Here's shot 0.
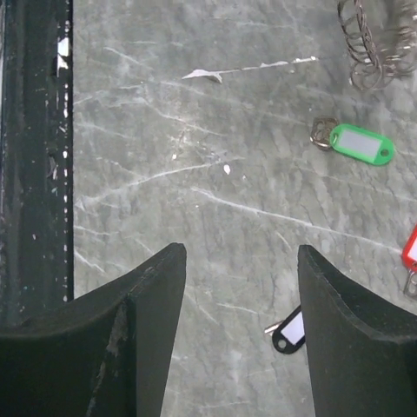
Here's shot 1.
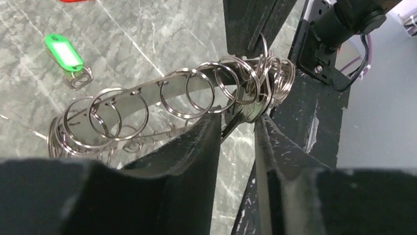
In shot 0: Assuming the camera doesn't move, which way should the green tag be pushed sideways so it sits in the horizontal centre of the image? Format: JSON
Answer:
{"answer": "left"}
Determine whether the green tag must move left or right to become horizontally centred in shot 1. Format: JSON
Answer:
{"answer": "right"}
